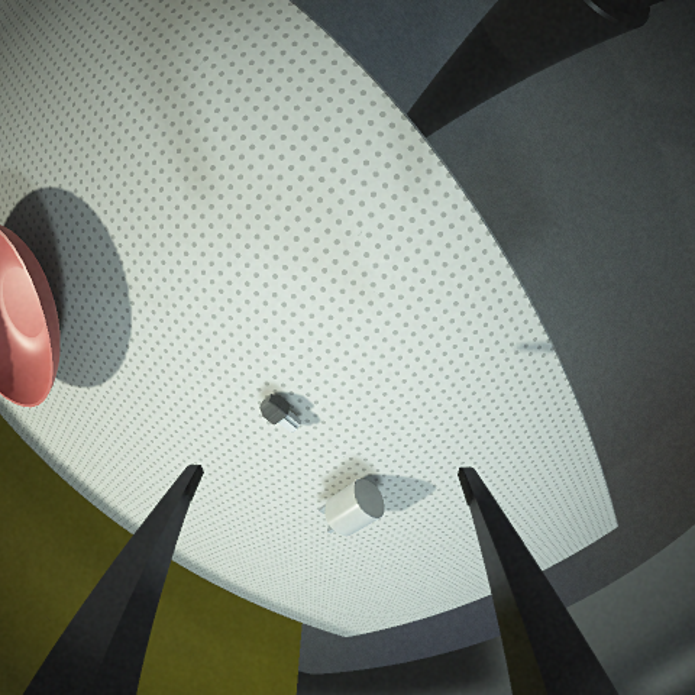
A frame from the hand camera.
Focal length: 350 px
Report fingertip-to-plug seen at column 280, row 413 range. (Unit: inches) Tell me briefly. Around 4.9in, I'd say.
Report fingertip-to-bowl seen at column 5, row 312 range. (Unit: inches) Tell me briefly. Around 14.3in, I'd say.
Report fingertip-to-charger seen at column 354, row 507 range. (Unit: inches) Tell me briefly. Around 6.3in, I'd say.
